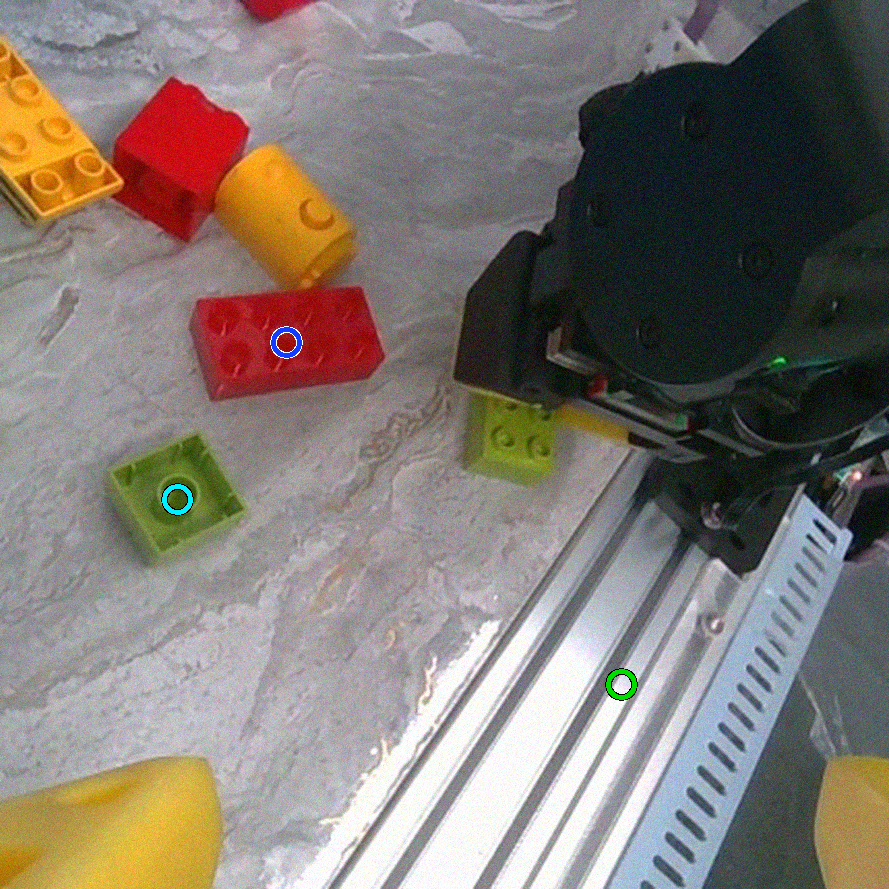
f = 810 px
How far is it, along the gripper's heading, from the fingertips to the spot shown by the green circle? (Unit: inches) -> ~8.1 inches.
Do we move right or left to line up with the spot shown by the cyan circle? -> Left.
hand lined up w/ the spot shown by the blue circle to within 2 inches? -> No.
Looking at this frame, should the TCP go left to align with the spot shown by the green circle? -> No.
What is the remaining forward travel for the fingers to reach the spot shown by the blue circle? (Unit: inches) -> ~8.6 inches.
